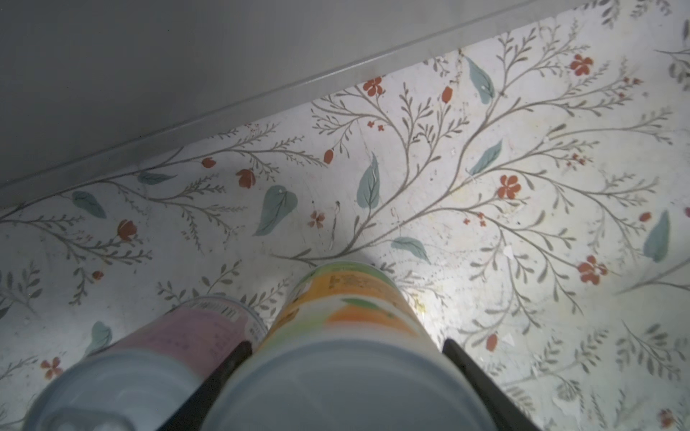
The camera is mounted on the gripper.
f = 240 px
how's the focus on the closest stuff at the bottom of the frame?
Blurry, out of focus
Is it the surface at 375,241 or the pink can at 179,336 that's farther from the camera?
The surface at 375,241
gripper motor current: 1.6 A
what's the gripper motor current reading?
1.6 A
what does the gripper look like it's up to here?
It seems to be gripping or about to grip an orange can-like container.
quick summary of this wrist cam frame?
Close-up of an orange container between dark gripper fingers with a pink can beside it, over a pale surface with a floral vine print and a plain grey area along the top.
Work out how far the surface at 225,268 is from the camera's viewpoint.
5.9 inches
